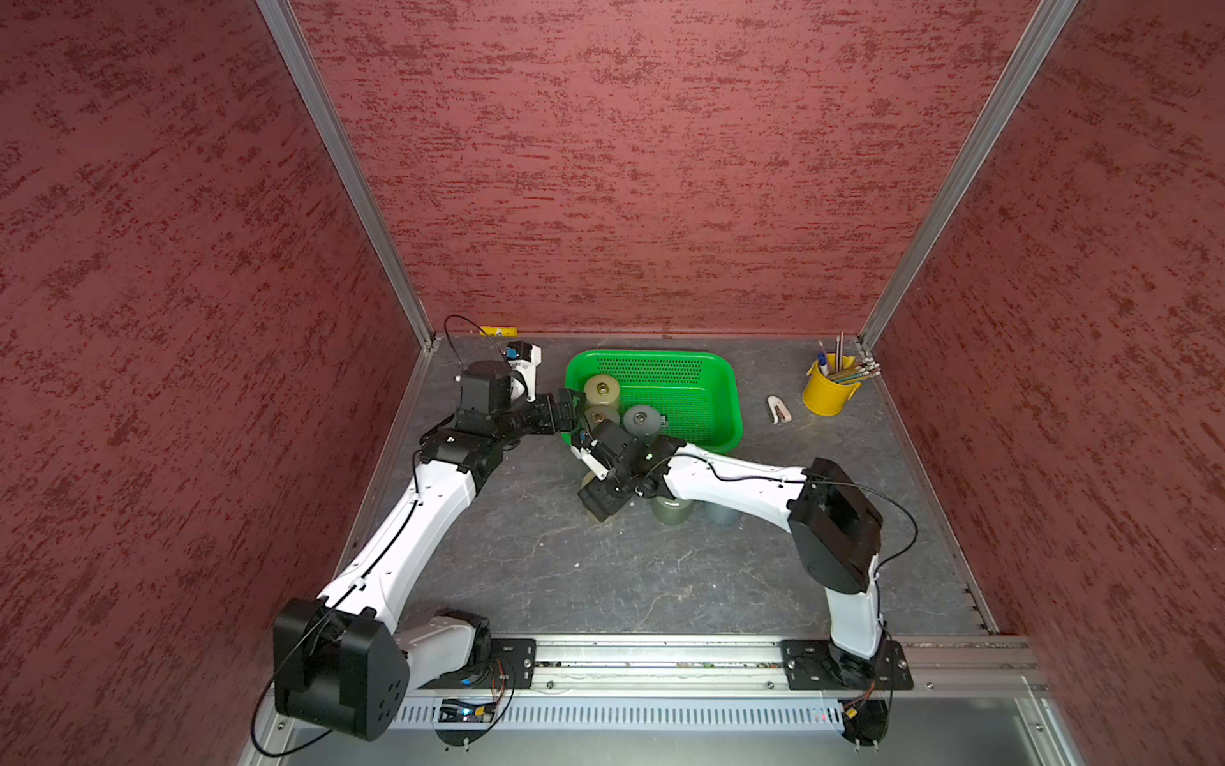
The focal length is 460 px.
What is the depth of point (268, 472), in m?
0.722
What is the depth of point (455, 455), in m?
0.555
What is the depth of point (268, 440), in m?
0.726
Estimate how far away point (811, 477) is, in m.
0.517
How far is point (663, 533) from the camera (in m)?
0.900
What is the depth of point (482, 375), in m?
0.596
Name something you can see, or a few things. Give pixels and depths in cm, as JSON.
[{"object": "blue pen in cup", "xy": [822, 360], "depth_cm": 103.2}, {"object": "small white stapler", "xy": [774, 403], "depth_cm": 107.2}, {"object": "aluminium front rail", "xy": [661, 668], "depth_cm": 76.8}, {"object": "yellow pen cup", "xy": [829, 394], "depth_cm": 103.1}]
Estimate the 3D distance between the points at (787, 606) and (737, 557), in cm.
11.3
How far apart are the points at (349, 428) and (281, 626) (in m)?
0.608
